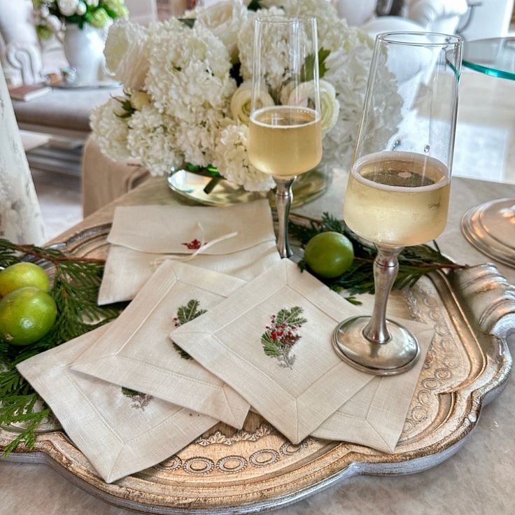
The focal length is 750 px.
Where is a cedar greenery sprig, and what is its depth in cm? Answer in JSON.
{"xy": [367, 256], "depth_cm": 77.7}
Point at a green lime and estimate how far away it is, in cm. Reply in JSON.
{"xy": [329, 255], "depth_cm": 72.7}
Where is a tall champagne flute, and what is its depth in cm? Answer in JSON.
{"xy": [400, 180], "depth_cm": 58.1}
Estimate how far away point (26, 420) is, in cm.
60.1
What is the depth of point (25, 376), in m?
0.627
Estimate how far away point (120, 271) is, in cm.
75.0
